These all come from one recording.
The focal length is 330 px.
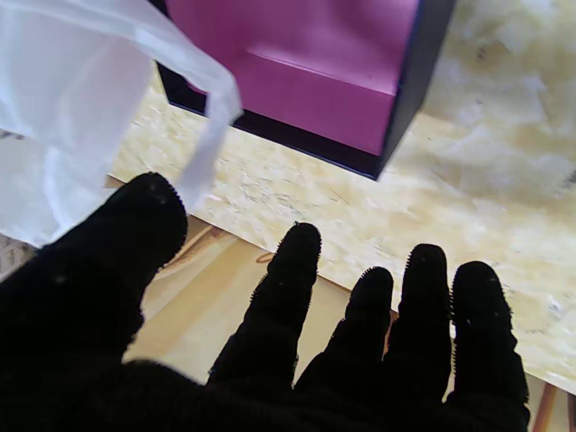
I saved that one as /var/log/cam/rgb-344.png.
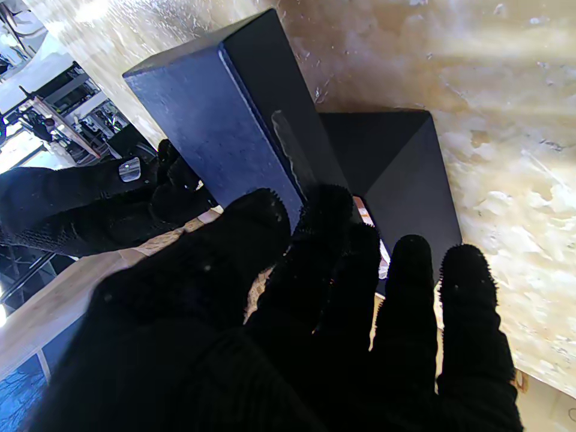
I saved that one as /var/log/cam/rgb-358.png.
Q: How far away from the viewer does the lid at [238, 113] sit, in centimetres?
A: 13.0 centimetres.
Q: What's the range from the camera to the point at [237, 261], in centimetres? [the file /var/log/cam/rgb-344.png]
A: 42.3 centimetres.
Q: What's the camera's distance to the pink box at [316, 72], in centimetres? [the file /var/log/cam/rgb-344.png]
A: 21.2 centimetres.
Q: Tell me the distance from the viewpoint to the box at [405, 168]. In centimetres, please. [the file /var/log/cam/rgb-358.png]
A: 18.7 centimetres.
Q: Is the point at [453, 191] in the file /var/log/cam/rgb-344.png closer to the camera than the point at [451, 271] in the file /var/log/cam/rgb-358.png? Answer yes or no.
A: No.
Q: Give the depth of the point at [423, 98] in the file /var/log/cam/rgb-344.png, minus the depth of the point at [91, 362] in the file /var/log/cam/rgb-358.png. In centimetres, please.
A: 12.6 centimetres.
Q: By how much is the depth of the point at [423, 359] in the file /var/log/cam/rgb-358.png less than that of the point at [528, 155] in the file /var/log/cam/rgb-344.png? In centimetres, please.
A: 7.2 centimetres.
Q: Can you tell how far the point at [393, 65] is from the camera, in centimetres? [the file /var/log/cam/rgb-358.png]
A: 18.9 centimetres.
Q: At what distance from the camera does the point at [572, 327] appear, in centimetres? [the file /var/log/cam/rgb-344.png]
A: 23.8 centimetres.
